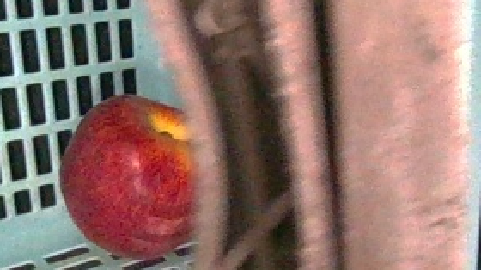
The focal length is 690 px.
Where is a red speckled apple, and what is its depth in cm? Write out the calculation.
Position in the image: (129, 177)
Edge pixels: (127, 95), (127, 258)
Apparent span = 258 - 95 = 163 px
Actual span: about 8.3 cm
Depth = focal length * actual span / apparent span = 690 * 8.3 / 163 = 35.1 cm
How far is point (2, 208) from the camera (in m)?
0.360
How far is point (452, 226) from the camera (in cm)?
6.9
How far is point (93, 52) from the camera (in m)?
0.367
